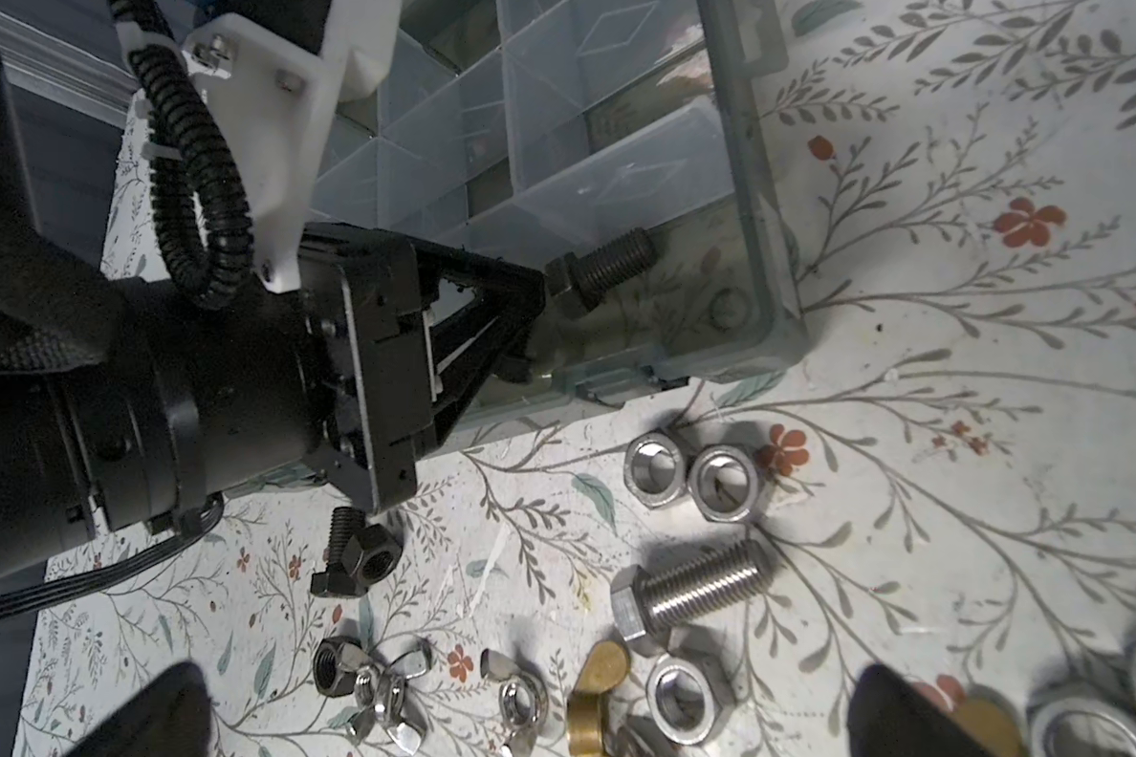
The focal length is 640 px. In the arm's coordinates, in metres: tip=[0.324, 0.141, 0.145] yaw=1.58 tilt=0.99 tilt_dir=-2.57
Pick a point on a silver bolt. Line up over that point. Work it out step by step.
Silver bolt: at (698, 586)
Where the gripper would land: (805, 623)
Gap right in the picture ≈ -0.027 m
Gap up in the picture ≈ 0.009 m
Picture right, in the arm's axes = (cos(yaw), sin(yaw)) = (cos(1.58), sin(1.58)) = (-0.009, 1.000)
Picture up, in the arm's axes = (-sin(yaw), cos(yaw)) = (-1.000, -0.009)
Move = gap right × picture right + gap up × picture up = -0.027 × (-0.009, 1.000) + 0.009 × (-1.000, -0.009) = (-0.009, -0.027) m
Goal = tip + move = (0.324, 0.141) + (-0.009, -0.027) = (0.315, 0.114) m
Distance to move = √((-0.009)² + (-0.027)²) = 0.028 m
Already lined up (within 0.02 m)? 0.028 ≥ 0.02, so no
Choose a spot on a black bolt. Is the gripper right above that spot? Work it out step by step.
Black bolt: at (602, 263)
Where the gripper would land: (805, 623)
Gap right in the picture ≈ -0.052 m
Gap up in the picture ≈ 0.118 m
Picture right, in the arm's axes = (cos(yaw), sin(yaw)) = (cos(1.58), sin(1.58)) = (-0.009, 1.000)
Picture up, in the arm's axes = (-sin(yaw), cos(yaw)) = (-1.000, -0.009)
Move = gap right × picture right + gap up × picture up = -0.052 × (-0.009, 1.000) + 0.118 × (-1.000, -0.009) = (-0.118, -0.053) m
Goal = tip + move = (0.324, 0.141) + (-0.118, -0.053) = (0.206, 0.088) m
Distance to move = √((-0.118)² + (-0.053)²) = 0.129 m
Lined up (within 0.02 m)? 0.129 ≥ 0.02, so no
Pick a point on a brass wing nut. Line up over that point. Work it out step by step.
Brass wing nut: at (595, 717)
Where the gripper would land: (805, 623)
Gap right in the picture ≈ -0.070 m
Gap up in the picture ≈ -0.030 m
Picture right, in the arm's axes = (cos(yaw), sin(yaw)) = (cos(1.58), sin(1.58)) = (-0.009, 1.000)
Picture up, in the arm's axes = (-sin(yaw), cos(yaw)) = (-1.000, -0.009)
Move = gap right × picture right + gap up × picture up = -0.070 × (-0.009, 1.000) + (-0.030) × (-1.000, -0.009) = (0.031, -0.070) m
Goal = tip + move = (0.324, 0.141) + (0.031, -0.070) = (0.355, 0.071) m
Distance to move = √(0.031² + (-0.070)²) = 0.077 m
Already lined up (within 0.02 m)? 0.077 ≥ 0.02, so no
